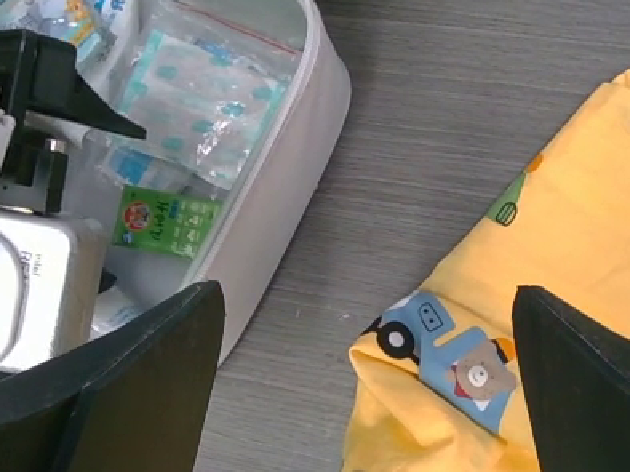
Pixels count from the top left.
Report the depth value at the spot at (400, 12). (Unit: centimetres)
The camera is 36.6 cm from the spot at (400, 12).

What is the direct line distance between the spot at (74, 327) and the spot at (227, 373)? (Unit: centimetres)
Around 13.7 cm, point to point.

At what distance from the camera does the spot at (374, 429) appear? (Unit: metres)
0.307 m.

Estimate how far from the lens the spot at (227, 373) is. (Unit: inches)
Roughly 13.9 in from the viewpoint.

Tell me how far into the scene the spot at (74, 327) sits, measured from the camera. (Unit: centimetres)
Around 22.8 cm.

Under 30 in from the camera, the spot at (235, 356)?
yes

